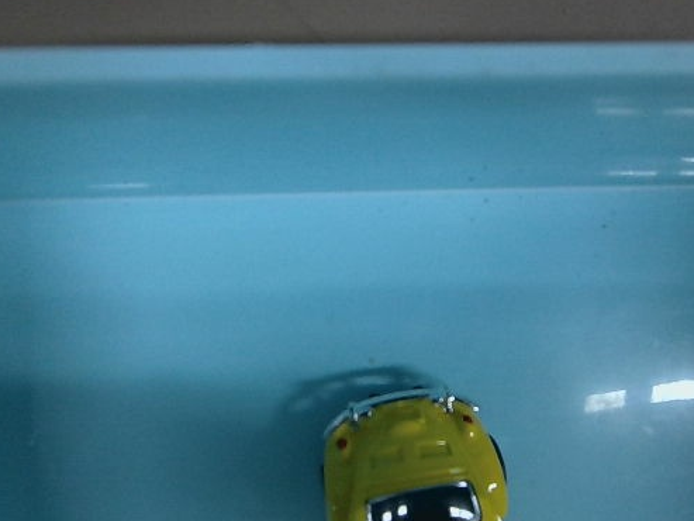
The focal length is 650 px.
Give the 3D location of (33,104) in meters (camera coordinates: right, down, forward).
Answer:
(-0.044, -0.022, 0.093)

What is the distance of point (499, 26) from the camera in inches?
7.30

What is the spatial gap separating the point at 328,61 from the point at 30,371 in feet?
0.48

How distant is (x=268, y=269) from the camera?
0.18m

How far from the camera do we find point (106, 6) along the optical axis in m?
0.18

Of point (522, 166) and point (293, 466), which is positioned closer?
point (522, 166)

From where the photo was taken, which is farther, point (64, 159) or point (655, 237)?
point (655, 237)

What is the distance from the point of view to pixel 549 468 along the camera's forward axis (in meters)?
0.19

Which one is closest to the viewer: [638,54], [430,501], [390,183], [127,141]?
[638,54]

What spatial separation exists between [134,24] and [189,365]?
9.6 cm

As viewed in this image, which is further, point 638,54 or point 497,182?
point 497,182

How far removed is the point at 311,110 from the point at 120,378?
0.12m

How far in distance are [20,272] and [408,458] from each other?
0.386ft

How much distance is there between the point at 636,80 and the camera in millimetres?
87

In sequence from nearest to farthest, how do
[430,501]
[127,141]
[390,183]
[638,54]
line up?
[638,54]
[127,141]
[430,501]
[390,183]

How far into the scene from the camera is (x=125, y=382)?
0.608 feet

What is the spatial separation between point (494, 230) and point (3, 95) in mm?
133

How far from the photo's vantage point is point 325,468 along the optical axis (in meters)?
0.16

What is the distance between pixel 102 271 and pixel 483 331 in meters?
0.11

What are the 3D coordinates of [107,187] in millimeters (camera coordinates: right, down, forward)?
(-63, -19, 175)

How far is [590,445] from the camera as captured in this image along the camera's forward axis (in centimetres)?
19.1

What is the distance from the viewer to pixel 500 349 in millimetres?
188

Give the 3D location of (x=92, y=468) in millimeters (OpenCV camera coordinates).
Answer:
(-72, 59, 186)
